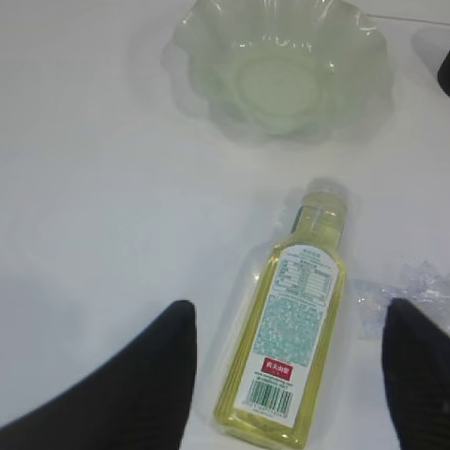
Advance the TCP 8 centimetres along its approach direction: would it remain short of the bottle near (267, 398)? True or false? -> True.
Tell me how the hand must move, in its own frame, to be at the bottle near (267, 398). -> Left by 0.012 metres; down by 0.127 metres; forward by 0.117 metres.
